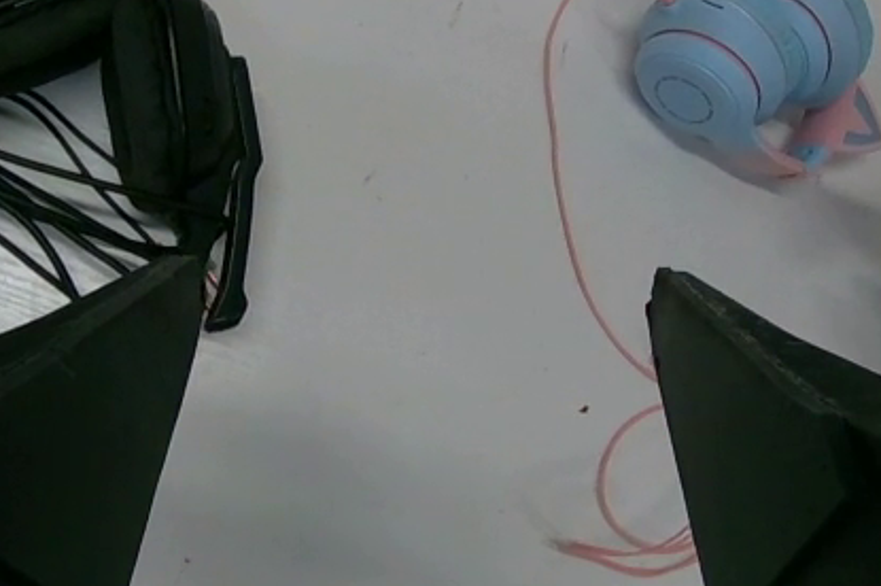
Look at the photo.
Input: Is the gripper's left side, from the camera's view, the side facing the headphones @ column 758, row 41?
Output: no
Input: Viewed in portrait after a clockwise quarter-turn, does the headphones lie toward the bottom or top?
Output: bottom
